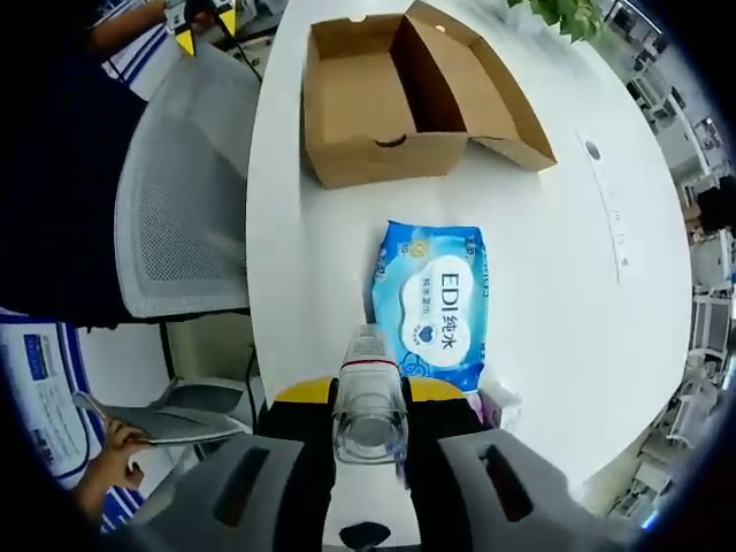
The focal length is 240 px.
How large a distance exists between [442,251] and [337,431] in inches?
7.47

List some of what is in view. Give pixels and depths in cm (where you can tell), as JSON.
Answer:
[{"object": "blue wipes pack", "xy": [431, 299], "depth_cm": 22.1}, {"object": "grey mesh office chair", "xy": [184, 196]}, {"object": "open brown cardboard shoe box", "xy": [350, 105], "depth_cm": 29.1}, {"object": "white table", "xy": [576, 286], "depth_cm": 24.6}]

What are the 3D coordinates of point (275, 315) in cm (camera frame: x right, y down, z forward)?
(-11.3, 5.3, 27.4)

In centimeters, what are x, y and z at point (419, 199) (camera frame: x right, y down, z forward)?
(5.9, -8.6, 27.3)

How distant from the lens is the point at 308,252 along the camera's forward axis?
278 mm

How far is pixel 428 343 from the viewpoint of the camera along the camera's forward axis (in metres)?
0.220

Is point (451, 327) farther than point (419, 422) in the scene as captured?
Yes

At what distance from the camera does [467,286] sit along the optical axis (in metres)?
0.222

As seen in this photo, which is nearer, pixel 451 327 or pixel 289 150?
pixel 451 327

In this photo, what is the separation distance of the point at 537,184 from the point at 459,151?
152 mm

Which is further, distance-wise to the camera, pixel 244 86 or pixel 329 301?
pixel 244 86

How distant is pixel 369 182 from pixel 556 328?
308 millimetres

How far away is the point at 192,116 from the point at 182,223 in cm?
18.0

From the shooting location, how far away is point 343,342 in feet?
0.870

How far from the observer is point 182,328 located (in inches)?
43.39

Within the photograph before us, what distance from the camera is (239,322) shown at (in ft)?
3.498

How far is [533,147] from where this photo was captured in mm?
247

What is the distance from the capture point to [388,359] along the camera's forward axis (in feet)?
0.368
